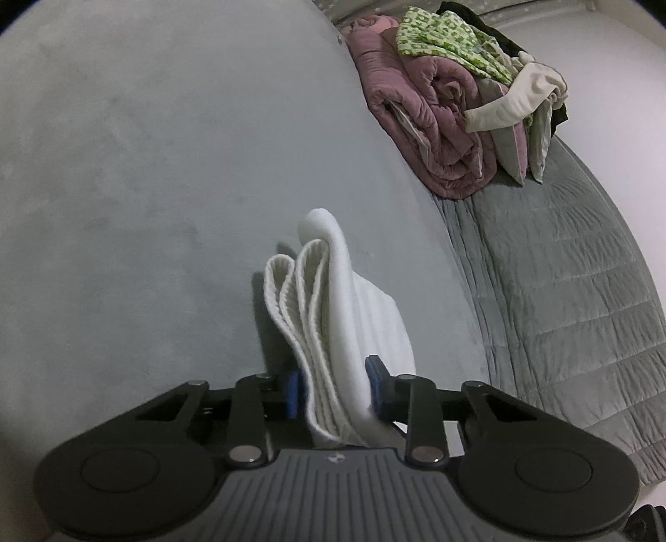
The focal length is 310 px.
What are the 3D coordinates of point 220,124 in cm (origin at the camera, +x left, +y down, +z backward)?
(8.1, -11.2, -18.5)

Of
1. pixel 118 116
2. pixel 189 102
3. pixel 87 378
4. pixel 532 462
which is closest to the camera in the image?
pixel 532 462

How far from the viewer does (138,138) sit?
0.396 feet

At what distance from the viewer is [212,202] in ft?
0.516

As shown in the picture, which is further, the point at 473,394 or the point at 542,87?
the point at 542,87

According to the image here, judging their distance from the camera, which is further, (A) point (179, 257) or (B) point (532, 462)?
(A) point (179, 257)

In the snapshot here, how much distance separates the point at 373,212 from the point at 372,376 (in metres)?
0.309

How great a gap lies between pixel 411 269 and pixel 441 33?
2.860ft

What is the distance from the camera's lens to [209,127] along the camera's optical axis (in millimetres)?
173

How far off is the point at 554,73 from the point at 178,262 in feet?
3.672

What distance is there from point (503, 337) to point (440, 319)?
0.385 meters

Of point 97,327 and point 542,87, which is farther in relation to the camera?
point 542,87

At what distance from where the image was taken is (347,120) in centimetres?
47.0

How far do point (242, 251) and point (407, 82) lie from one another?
2.549ft

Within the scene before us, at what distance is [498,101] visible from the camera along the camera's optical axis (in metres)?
0.623

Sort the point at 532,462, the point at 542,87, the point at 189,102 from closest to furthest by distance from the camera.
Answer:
the point at 532,462 < the point at 189,102 < the point at 542,87

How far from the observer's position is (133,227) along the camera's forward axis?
11.1 cm

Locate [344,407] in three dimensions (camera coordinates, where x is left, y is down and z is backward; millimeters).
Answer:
(-3, 47, -112)

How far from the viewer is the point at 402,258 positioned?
1.420ft

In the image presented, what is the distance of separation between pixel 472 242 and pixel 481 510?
3.206 feet

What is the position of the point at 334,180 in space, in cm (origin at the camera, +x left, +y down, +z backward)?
(0.1, -11.5, -32.6)

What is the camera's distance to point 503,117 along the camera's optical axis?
0.659 meters

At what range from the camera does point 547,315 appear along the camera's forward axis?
70.9 centimetres
